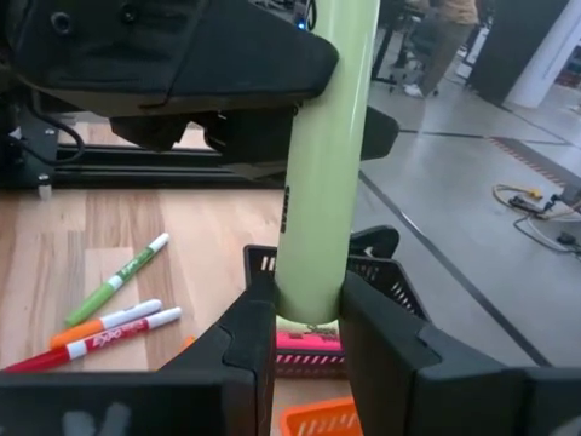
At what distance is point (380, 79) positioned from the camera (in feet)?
15.972

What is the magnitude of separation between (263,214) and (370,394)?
0.416m

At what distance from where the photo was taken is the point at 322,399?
0.306m

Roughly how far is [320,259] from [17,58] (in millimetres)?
90

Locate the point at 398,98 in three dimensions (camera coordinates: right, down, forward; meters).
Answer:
(1.245, -1.379, 4.610)

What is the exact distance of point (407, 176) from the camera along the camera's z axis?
2928 mm

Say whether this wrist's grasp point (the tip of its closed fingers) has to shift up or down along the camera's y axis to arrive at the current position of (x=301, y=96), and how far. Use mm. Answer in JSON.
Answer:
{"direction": "up", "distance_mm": 46}

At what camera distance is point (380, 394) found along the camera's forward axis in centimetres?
7.4

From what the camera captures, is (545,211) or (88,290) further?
(545,211)

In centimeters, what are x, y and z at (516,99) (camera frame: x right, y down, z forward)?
(288.1, -151.1, 516.0)

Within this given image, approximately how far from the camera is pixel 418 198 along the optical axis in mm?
2690

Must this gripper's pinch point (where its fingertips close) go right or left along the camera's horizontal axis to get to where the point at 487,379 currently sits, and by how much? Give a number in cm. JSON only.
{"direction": "right", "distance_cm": 1.7}

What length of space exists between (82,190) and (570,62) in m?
5.977

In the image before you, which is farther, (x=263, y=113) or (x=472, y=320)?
(x=472, y=320)

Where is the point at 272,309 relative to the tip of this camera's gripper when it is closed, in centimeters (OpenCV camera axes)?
(-0.8, 0.0, -2.7)

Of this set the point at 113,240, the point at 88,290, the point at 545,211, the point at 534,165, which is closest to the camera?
the point at 88,290

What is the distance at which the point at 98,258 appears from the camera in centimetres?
35.8

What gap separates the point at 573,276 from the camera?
235.0cm

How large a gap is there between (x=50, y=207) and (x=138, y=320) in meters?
0.183

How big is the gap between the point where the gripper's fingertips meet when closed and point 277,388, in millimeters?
224

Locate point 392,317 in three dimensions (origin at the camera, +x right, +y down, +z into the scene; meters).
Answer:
(0.020, 0.020, 0.078)

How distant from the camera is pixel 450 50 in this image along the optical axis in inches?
171.83

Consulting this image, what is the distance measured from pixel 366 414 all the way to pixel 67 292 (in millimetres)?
314

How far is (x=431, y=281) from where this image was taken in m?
1.948

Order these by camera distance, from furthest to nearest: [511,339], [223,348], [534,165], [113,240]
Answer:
[534,165] → [511,339] → [113,240] → [223,348]

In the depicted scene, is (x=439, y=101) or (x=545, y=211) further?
(x=439, y=101)
